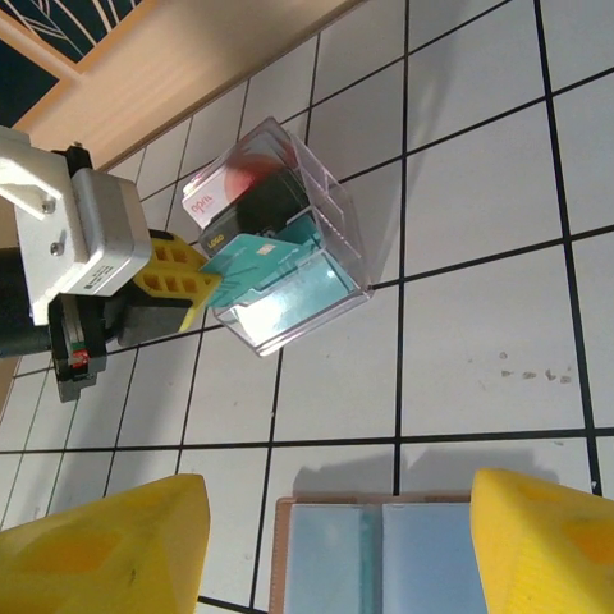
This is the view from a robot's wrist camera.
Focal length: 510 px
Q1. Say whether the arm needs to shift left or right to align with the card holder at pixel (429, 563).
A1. Right.

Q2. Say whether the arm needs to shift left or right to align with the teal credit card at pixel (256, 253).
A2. Left.

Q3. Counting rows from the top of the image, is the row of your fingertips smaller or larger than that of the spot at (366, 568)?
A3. Smaller.

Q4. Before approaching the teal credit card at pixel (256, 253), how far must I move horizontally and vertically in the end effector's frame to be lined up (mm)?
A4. 46 millimeters left, 35 millimeters down.

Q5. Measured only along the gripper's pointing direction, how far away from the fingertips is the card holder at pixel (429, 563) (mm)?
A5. Around 95 millimeters.

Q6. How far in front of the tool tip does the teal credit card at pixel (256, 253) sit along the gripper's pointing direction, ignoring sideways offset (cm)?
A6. Around 22.8 centimeters.

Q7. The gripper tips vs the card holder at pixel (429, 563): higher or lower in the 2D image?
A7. Higher.

